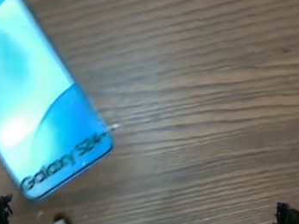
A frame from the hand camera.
* **TCP aim correction toward the phone at <10, 86>:** Left 97 mm and up 6 mm.
* **approach-axis distance from the gripper tips to the phone at <10, 86>:** 122 mm.
